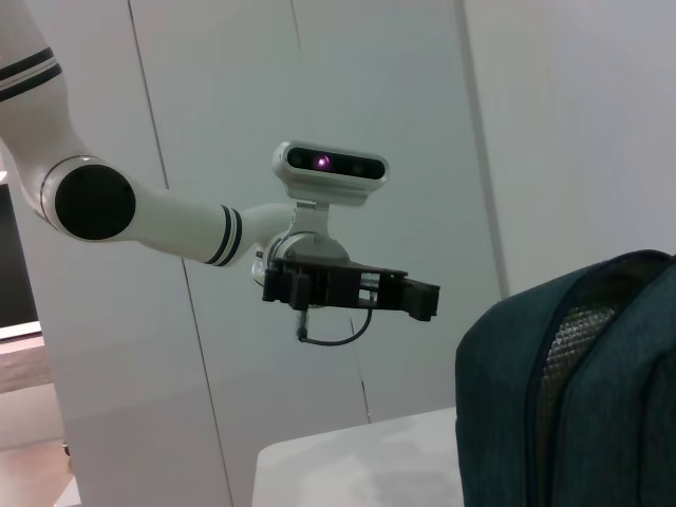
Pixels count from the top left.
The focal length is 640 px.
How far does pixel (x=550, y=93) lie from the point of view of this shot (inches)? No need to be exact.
40 inches
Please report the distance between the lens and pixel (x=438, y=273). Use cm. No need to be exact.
150 centimetres
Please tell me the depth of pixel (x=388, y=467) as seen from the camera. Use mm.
634 millimetres
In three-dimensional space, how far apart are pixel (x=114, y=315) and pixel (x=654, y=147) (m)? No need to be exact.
1.21 metres
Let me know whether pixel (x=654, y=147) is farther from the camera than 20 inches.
yes
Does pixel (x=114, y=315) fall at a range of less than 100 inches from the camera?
yes
